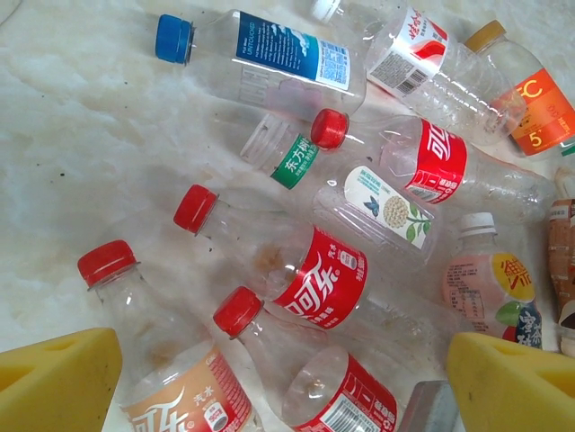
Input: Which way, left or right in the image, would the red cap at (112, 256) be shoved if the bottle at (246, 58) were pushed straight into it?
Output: Left
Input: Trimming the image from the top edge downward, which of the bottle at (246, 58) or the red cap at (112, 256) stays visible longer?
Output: The red cap
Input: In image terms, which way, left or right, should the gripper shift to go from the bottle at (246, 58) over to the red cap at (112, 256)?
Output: Left
